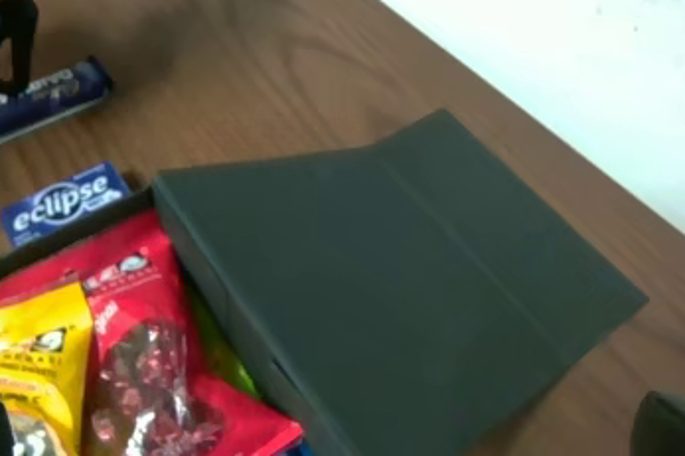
To tow the yellow packet @ (8,352) further from the centre of the photo, which side of it should the rope be tied to, right or left? -> Left.
In pixel coordinates, is x of the lid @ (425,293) minus x of the yellow packet @ (8,352) negative or positive? -> Positive.
Going straight to the red snack packet @ (180,439) from the lid, does the wrist move toward the image's right or left side? -> Left.
If the camera were level and pointing due south, would the red snack packet @ (180,439) be toward the west or east? -> East.
